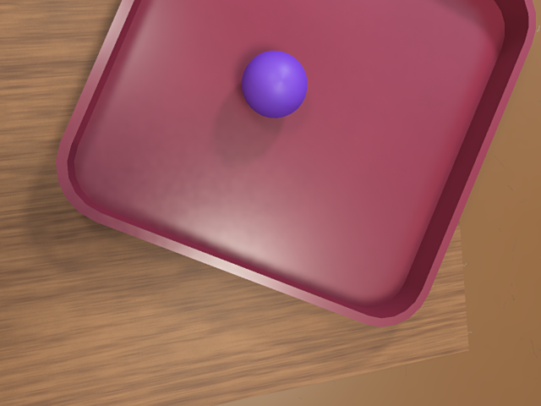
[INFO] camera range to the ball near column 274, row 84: 31cm.
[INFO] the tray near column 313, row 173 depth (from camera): 36cm.
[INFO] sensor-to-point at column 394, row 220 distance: 37cm.
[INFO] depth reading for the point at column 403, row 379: 38cm.
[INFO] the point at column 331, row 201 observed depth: 36cm.
